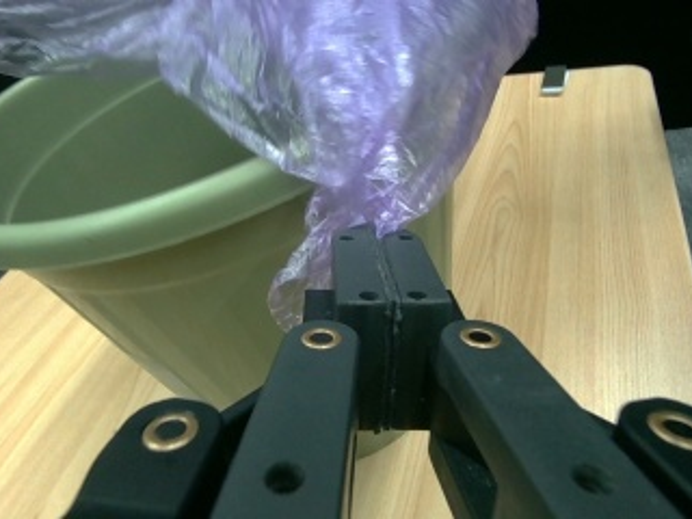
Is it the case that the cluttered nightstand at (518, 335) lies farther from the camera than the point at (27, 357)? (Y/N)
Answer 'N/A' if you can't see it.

N/A

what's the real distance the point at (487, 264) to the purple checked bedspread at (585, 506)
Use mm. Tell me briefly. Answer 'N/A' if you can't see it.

N/A

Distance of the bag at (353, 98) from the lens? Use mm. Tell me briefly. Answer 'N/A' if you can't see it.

Estimated at 123 mm.

